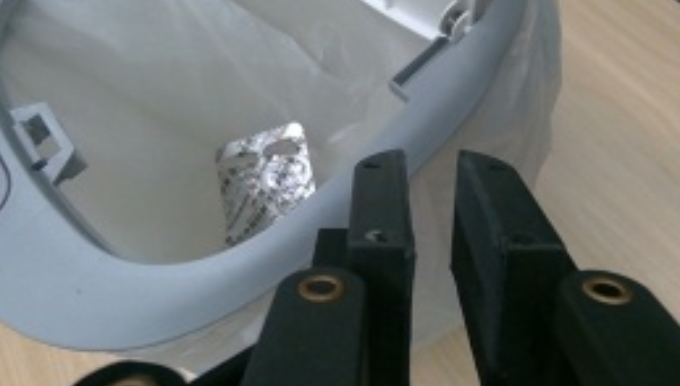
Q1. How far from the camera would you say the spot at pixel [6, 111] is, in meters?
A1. The spot at pixel [6, 111] sits about 0.20 m away.

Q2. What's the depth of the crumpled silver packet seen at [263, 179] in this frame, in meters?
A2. 0.30 m or so.

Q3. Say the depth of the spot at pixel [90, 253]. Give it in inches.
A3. Estimated at 6 in.

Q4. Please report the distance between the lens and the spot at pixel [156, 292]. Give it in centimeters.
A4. Roughly 16 cm.

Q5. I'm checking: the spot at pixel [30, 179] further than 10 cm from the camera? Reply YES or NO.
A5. YES

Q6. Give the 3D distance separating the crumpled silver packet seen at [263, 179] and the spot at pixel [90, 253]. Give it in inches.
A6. Roughly 6 in.

